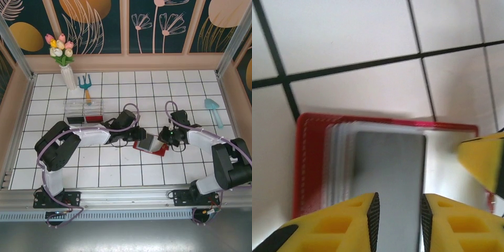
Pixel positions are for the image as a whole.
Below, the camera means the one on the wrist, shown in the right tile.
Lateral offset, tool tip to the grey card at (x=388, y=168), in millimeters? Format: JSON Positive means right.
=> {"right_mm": -7}
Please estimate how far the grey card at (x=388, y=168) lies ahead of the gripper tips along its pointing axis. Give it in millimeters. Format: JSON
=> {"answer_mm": 37}
